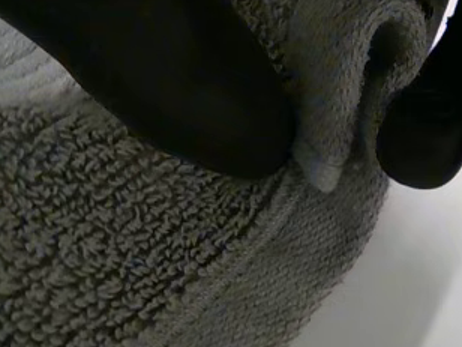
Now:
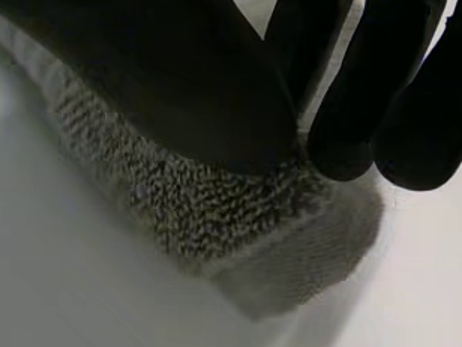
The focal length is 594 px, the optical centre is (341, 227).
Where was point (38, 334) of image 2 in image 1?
out of view
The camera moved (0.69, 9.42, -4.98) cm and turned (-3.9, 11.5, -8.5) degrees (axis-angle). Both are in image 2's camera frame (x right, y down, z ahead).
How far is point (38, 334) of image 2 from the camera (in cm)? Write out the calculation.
Same point in image 1: out of view, so can't triangulate
Depth by eye ~ 13.6 cm
